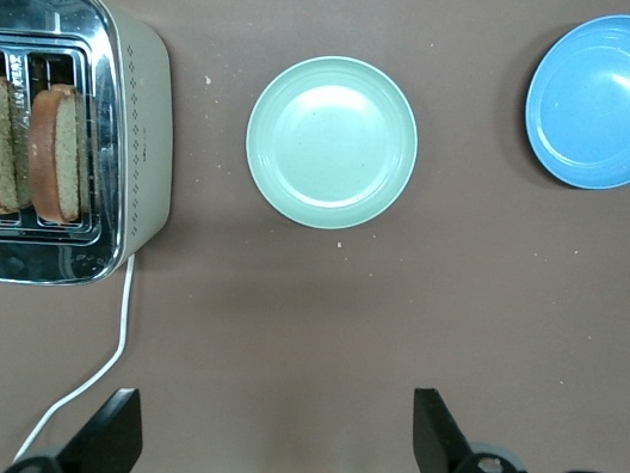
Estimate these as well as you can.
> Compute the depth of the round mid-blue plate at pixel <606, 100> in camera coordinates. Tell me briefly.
I'd estimate 55.1 centimetres.
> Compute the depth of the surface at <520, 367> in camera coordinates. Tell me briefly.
I'd estimate 64.9 centimetres.
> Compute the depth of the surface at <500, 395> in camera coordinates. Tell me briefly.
I'd estimate 65.9 centimetres.
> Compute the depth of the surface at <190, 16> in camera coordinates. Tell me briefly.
I'd estimate 51.0 centimetres.
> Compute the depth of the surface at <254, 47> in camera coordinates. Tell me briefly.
I'd estimate 52.3 centimetres.
